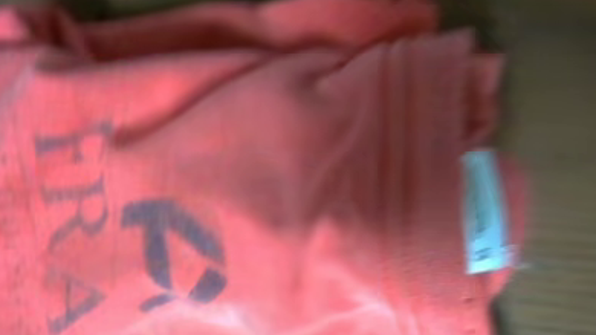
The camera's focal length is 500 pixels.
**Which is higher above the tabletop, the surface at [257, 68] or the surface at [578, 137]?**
The surface at [257, 68].

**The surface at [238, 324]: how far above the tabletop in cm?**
Around 7.0 centimetres.

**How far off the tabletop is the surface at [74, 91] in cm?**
Around 6.5 centimetres.

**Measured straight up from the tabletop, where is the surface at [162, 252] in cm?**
Around 7.1 centimetres.

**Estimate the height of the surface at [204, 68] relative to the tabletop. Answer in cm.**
Around 6.3 centimetres.

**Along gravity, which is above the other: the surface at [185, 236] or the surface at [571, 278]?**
The surface at [185, 236].

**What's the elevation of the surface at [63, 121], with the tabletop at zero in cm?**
Around 6.5 centimetres.

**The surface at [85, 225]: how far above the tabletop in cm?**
Around 6.8 centimetres.

